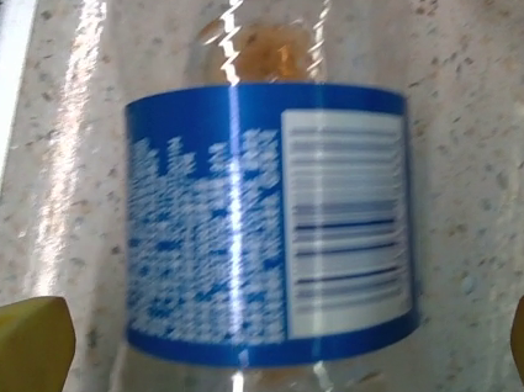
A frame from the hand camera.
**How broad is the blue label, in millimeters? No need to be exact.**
47

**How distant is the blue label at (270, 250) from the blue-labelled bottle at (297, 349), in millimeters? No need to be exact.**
14

